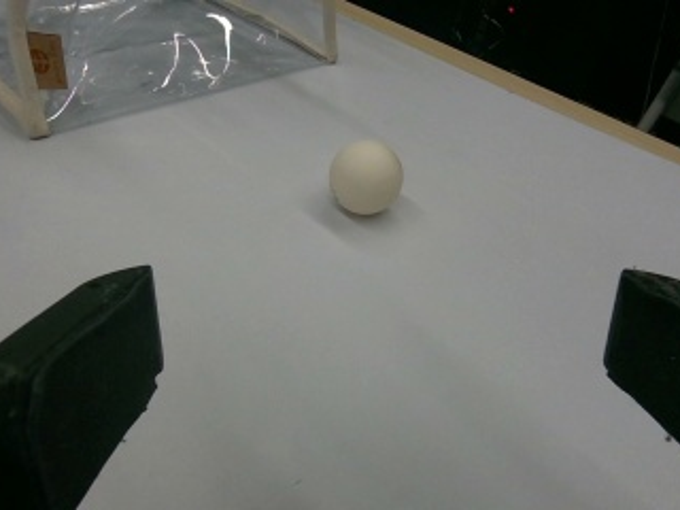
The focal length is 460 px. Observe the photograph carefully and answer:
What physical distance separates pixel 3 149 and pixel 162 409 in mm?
200

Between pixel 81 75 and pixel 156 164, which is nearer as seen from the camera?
pixel 156 164

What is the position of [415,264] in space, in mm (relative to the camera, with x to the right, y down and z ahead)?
(39, 5, 237)

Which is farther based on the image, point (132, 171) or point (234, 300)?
point (132, 171)

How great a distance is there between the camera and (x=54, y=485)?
57 mm

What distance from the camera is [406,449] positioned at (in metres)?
0.167

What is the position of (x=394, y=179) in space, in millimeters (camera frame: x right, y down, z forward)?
(28, -39, 240)

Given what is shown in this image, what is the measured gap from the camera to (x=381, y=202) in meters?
0.243

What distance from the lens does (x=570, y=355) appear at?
0.677 feet

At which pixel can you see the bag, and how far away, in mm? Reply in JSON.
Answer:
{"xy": [126, 41], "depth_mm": 391}

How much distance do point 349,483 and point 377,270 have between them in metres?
0.103

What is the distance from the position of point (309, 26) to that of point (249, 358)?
0.371 m

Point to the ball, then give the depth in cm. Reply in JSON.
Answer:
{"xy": [366, 179], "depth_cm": 23.5}

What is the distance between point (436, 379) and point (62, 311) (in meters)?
0.152

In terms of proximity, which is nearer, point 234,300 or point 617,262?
point 234,300

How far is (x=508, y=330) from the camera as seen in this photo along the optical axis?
0.213 m

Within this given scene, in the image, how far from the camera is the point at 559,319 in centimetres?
22.1

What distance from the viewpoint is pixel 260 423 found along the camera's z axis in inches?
6.60

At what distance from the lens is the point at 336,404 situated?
0.177 metres
